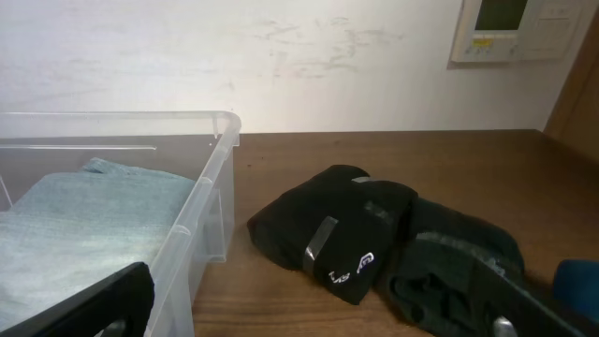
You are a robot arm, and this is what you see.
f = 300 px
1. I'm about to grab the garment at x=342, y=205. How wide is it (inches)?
5.2 in
